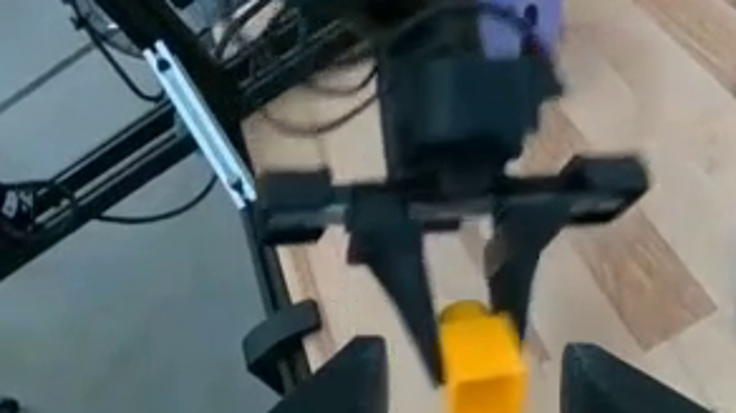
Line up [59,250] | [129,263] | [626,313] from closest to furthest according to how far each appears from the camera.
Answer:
1. [626,313]
2. [129,263]
3. [59,250]

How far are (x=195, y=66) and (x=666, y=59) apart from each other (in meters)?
0.38

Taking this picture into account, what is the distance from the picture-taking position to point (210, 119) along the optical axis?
68.3cm

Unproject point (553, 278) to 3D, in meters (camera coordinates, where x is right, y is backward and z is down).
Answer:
(0.112, -0.489, 0.043)

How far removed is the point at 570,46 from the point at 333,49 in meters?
0.23

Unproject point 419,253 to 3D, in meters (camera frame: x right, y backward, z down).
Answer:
(0.023, -0.363, 0.021)

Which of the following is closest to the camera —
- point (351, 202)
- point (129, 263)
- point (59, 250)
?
point (351, 202)

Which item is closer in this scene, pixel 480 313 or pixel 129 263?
pixel 480 313

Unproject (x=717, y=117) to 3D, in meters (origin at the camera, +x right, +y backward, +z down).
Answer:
(0.216, -0.500, -0.055)

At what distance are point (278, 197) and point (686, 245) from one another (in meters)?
0.24

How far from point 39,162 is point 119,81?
371mm

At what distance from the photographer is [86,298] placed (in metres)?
2.20

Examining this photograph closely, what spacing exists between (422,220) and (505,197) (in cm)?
4.0

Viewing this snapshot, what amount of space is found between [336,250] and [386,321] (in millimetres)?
84

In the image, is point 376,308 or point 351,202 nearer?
point 351,202

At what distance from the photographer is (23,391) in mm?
2084

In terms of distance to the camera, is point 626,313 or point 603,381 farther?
point 626,313

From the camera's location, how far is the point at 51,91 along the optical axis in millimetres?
2987

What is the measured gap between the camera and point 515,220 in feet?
1.21

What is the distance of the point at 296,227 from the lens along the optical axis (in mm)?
382

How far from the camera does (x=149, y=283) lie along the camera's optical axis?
211.4 cm

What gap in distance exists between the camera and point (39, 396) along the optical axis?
204.2cm

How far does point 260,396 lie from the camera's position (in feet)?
5.54
